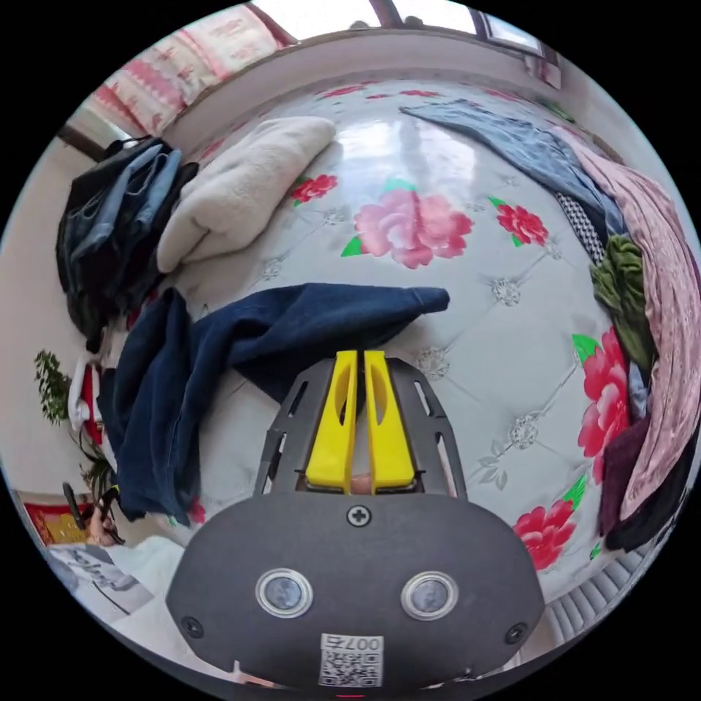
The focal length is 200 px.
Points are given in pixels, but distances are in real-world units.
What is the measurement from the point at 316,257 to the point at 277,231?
104mm

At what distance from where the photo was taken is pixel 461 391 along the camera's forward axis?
18.4cm

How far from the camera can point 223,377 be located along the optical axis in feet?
0.84

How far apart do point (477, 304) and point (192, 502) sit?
0.52 m

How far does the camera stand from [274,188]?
24.3 centimetres

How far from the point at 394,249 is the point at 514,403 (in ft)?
0.72

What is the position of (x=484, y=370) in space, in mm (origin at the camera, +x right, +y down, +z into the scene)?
(133, 13, 181)

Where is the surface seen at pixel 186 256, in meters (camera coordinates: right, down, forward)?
(-0.331, -0.201, 0.301)

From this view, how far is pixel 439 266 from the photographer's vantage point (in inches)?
8.26

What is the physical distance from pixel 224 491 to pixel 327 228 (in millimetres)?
408

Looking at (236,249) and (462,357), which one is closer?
(462,357)

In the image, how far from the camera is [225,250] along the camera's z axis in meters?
0.28

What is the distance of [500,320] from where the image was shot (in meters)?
0.18

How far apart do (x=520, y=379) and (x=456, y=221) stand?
208 millimetres

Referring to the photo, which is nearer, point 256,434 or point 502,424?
point 502,424

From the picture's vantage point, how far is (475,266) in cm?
19.9

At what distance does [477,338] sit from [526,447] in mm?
129

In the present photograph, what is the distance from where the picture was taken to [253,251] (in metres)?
0.29

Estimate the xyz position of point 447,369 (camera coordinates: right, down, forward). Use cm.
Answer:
(9.5, 1.2, 19.1)

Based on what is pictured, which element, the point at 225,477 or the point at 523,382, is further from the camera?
the point at 225,477

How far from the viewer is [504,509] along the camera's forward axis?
5.74 inches
